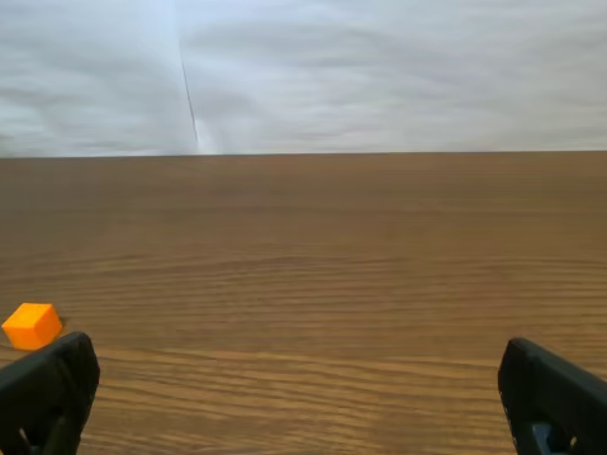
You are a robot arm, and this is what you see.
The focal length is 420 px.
Operator: Fingertips to the orange cube, what's the distance, in metres? Number only.
Robot: 0.30
